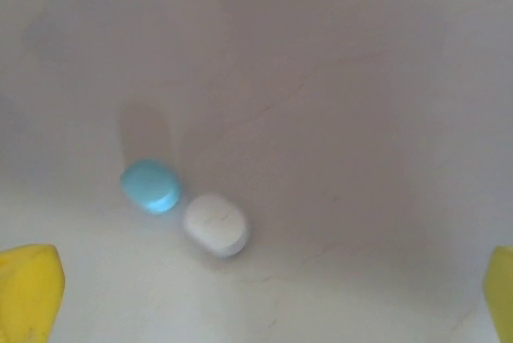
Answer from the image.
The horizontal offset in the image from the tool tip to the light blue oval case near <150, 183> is 11 cm to the left.
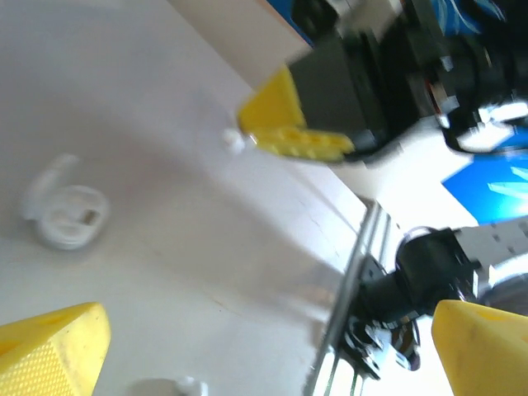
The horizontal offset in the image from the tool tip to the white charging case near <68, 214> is 16 cm to the left.
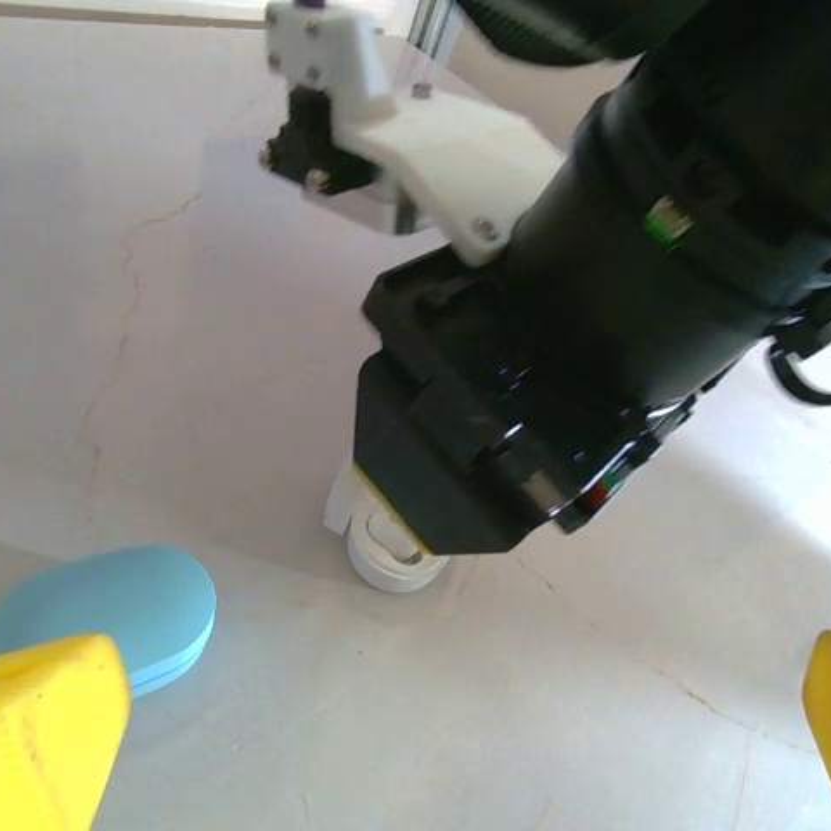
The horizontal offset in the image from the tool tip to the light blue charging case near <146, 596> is 9 cm to the left.
